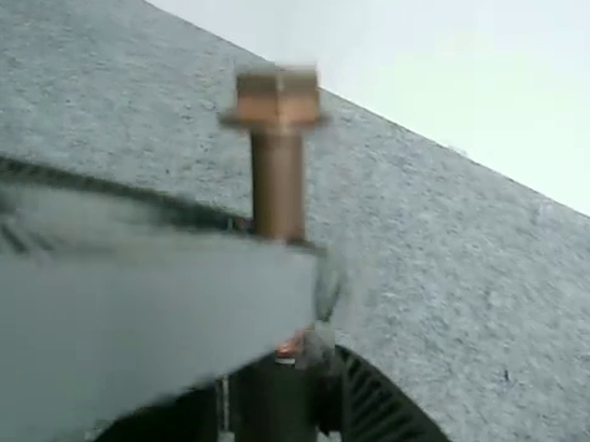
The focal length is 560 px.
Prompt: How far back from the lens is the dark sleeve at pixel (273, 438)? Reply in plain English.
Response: The range from the camera to the dark sleeve at pixel (273, 438) is 11 centimetres.

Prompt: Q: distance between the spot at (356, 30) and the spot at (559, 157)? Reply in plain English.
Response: The spot at (356, 30) and the spot at (559, 157) sit about 20 centimetres from each other.

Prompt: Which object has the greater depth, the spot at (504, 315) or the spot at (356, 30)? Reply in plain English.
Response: Comparing how far the spot at (504, 315) and the spot at (356, 30) are from the camera, the farther is the spot at (356, 30).

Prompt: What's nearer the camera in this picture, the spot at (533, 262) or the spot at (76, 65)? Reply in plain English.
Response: Looking at the spot at (533, 262) and the spot at (76, 65), the camera sits closer to the spot at (533, 262).

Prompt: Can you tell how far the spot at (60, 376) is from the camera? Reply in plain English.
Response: The spot at (60, 376) sits 6 centimetres from the camera.

